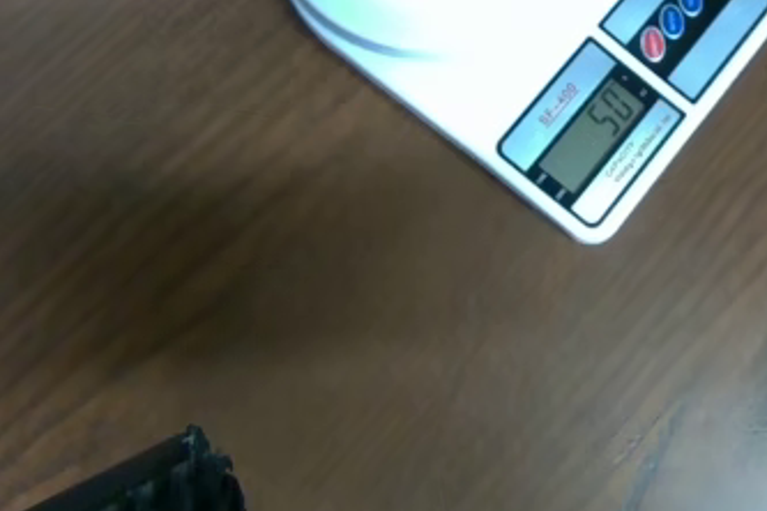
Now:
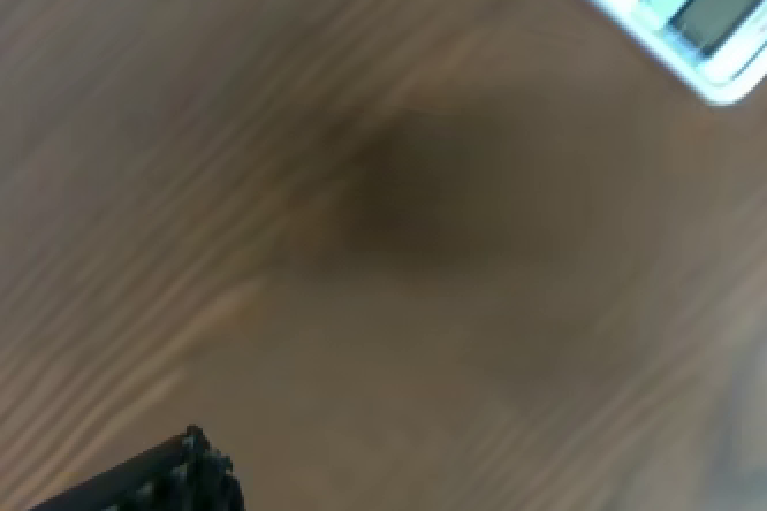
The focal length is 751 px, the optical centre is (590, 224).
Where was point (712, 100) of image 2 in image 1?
[584, 239]
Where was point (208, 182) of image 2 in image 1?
[1, 357]
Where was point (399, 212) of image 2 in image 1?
[246, 377]
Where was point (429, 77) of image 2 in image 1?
[276, 223]
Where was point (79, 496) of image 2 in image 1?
on the gripper
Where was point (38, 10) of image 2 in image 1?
out of view
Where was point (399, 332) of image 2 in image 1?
out of view
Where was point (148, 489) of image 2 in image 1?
on the gripper
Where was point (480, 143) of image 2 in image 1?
[337, 294]
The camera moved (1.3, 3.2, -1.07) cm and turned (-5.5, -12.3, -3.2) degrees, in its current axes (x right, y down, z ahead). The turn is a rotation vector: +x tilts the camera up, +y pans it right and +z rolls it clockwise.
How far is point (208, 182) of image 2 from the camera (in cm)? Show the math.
In image 1: (1, 357)
Lens distortion: too large to triangulate
Depth by eye ≈ 36.7 cm
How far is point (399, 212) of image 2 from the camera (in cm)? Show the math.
In image 1: (246, 377)
Lens distortion: small
Without the rotation = (246, 377) rotated by (5.5, 12.3, 3.2) degrees = (424, 281)
Disparity in y = 281 - 212 = 69 px
Pixels from centre = 281 - 224 = 57 px
Depth = (focal length * move down - pixels from centre * move ahead) / disparity = (751 * 3.2 - 57 * (-1.07)) / 69 = (2403.2 - (-60.99)) / 69 = 2464.19 / 69 = 35.7 cm
